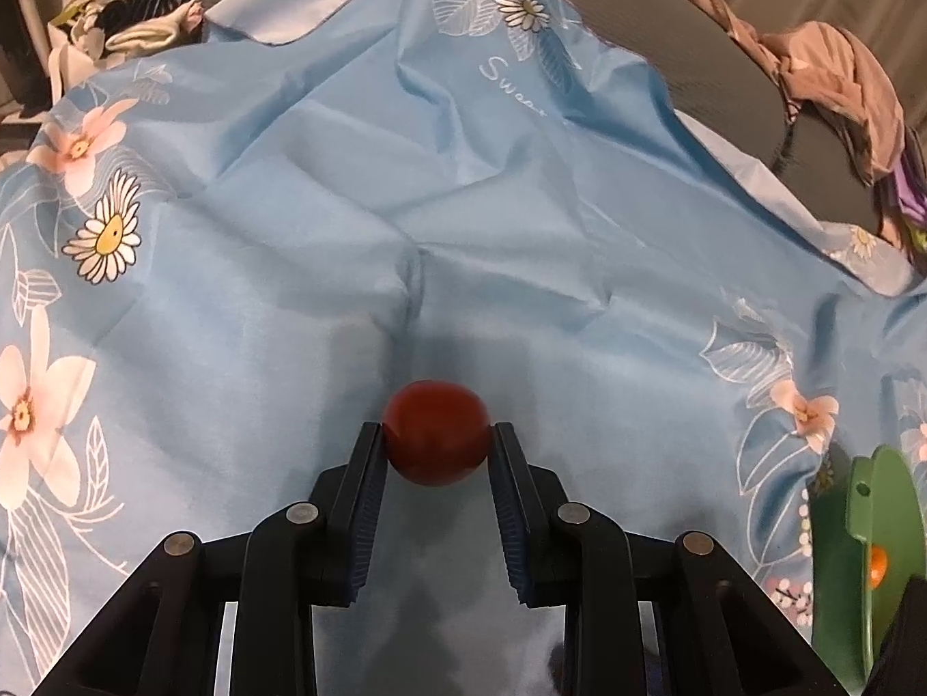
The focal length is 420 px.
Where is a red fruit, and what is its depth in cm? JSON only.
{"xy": [437, 432], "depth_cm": 10.7}
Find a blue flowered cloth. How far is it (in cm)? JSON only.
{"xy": [399, 171], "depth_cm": 25.9}
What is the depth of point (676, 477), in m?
0.200
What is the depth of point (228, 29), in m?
0.331
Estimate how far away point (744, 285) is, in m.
0.316
